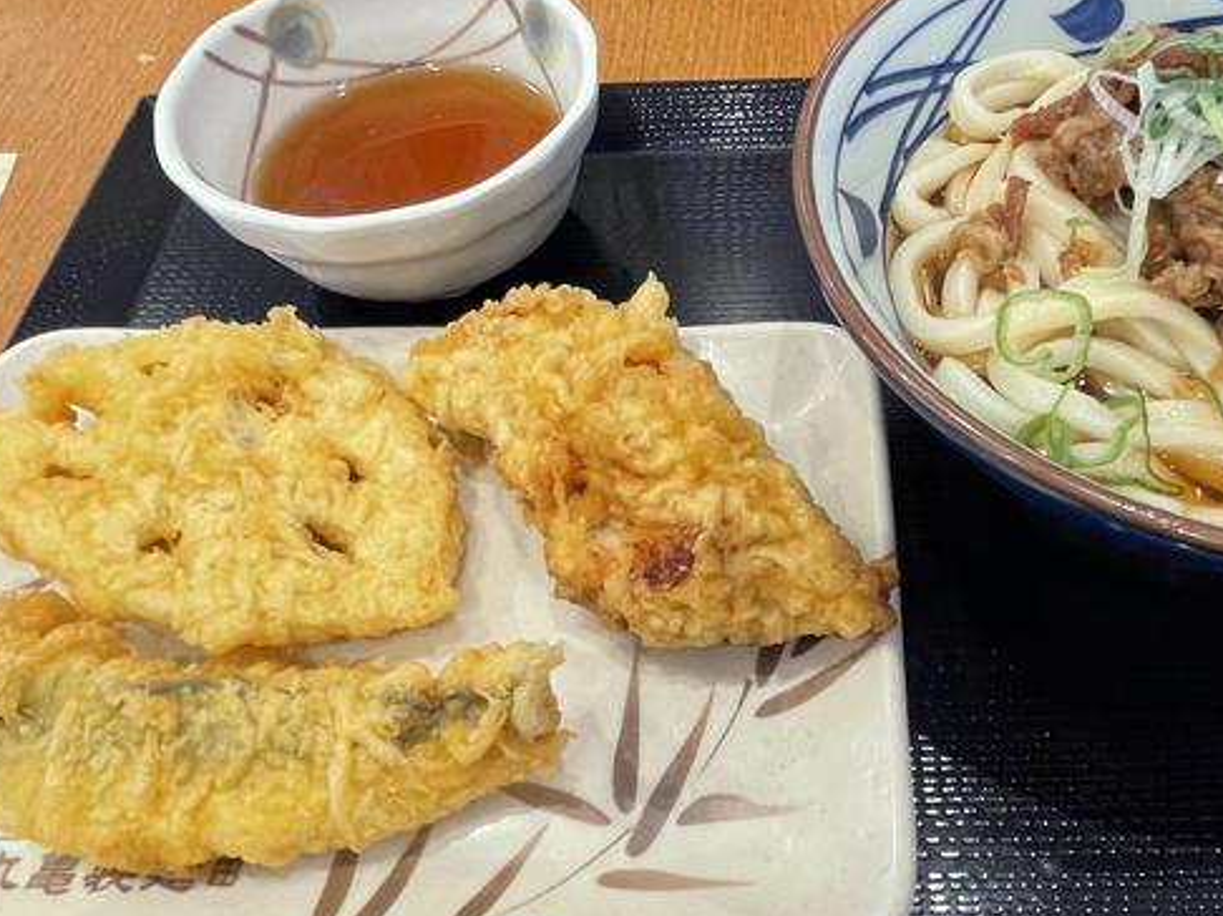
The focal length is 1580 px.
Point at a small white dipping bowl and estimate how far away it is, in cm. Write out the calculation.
Location: (358, 49)
Endpoints: (154, 134), (595, 101)
Span in pixels = √((595 − 154)² + (134 − 101)²) = 442 px
True span ≈ 9.7 cm
Distance = focal length × true span / span in pixels = 1580 × 9.7 / 442 = 34.7 cm
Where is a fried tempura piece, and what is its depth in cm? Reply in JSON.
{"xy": [227, 486], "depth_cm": 29.6}
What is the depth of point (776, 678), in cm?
28.3
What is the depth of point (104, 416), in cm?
30.6
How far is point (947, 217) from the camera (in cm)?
32.8
